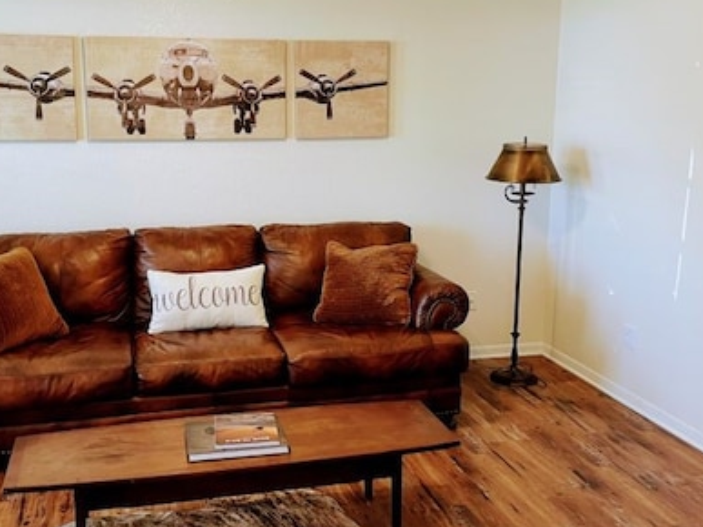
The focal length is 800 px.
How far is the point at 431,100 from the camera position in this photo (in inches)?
190

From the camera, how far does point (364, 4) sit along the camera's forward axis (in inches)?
182

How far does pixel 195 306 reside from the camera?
4005mm

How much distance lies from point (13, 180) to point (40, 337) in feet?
3.34

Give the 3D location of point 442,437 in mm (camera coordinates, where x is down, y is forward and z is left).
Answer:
(620, 2877, -323)

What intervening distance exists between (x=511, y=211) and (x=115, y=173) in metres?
2.40

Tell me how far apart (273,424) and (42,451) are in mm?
800

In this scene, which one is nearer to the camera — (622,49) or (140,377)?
(140,377)

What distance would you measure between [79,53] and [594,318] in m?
3.26

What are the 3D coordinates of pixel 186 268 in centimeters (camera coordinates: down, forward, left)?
(2, 421, 88)

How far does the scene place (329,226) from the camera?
14.9 feet

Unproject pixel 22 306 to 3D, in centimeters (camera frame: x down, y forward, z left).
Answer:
(20, 370, 154)

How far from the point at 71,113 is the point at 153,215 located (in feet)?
2.31

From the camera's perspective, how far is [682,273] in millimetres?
3966

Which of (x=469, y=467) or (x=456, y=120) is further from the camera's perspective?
(x=456, y=120)

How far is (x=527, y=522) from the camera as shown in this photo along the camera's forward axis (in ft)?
10.4

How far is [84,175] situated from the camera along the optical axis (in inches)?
173

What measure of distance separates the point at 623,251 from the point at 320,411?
7.14 ft

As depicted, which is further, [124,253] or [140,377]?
[124,253]

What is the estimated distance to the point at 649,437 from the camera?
4014mm

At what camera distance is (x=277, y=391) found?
3.78 m
